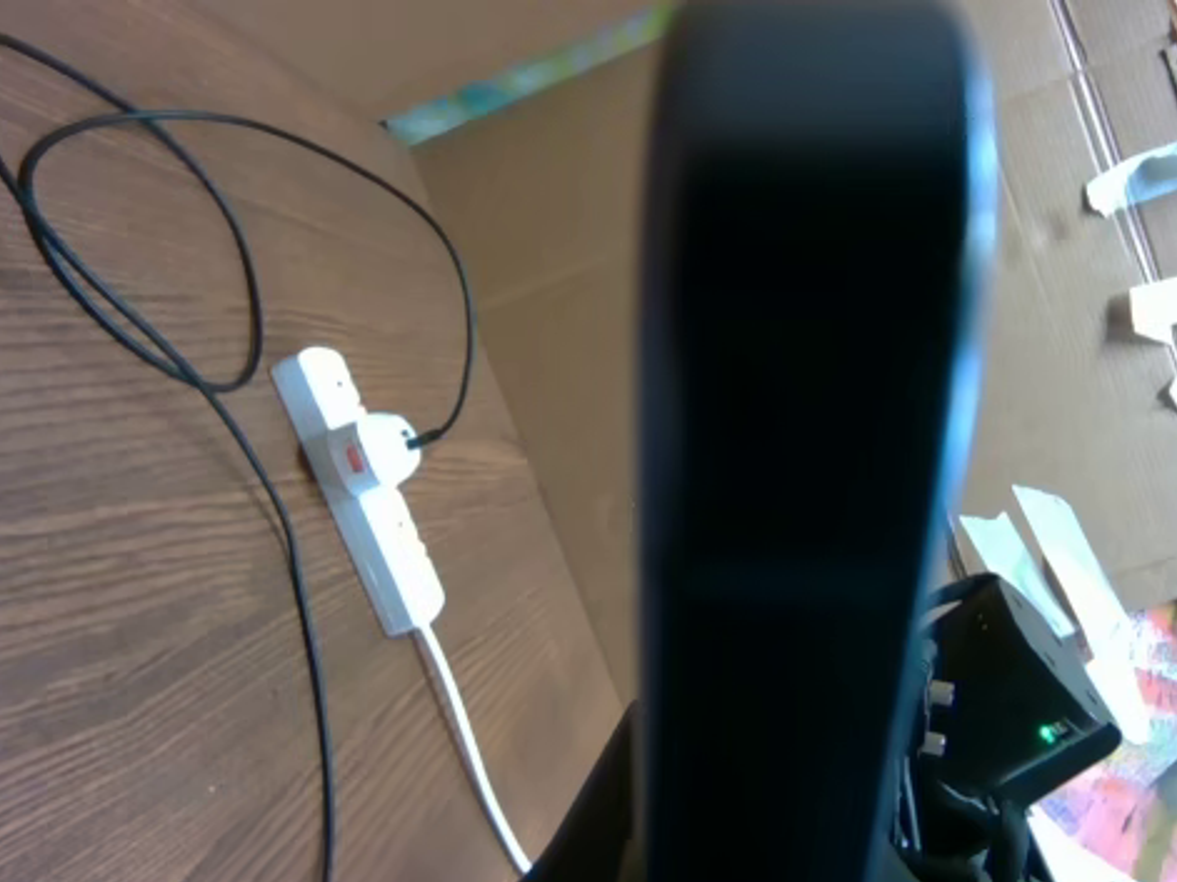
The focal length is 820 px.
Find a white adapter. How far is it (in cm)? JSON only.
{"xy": [363, 453], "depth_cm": 52.8}
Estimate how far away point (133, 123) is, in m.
0.49
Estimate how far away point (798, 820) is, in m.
0.06
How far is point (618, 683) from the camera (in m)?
1.00
